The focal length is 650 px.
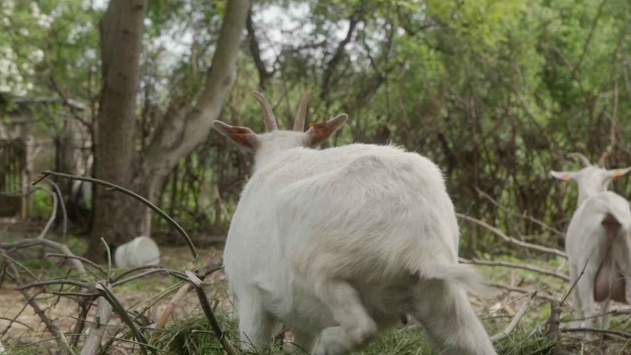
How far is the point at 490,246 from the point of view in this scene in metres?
9.78

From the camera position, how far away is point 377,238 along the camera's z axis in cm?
231

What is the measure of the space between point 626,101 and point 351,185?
546 inches

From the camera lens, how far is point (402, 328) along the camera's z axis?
12.7ft

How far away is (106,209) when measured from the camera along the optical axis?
818 centimetres

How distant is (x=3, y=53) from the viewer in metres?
15.5

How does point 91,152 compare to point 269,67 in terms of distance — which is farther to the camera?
point 269,67

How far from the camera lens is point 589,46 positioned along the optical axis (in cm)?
1562

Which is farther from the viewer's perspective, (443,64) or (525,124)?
(443,64)

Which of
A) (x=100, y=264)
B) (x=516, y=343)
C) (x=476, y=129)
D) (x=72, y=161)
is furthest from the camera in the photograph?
(x=72, y=161)

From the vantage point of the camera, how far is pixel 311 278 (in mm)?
2361

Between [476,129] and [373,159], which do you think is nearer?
[373,159]

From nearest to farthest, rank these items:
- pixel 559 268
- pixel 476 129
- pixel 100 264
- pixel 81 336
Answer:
1. pixel 81 336
2. pixel 559 268
3. pixel 100 264
4. pixel 476 129

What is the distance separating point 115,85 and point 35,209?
24.9 feet

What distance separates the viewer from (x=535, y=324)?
4654 mm

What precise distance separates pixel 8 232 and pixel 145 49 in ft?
13.0

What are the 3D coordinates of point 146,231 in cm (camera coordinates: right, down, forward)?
(-232, 74, 887)

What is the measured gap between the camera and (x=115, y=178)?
800 centimetres

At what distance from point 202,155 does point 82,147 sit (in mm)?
2345

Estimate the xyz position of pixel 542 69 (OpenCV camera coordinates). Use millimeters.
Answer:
(5575, -2662, 15918)

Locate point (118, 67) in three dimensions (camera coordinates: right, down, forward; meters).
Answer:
(-2.38, -1.33, 7.83)

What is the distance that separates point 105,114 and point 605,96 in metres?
9.29

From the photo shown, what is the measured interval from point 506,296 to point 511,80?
7537 mm
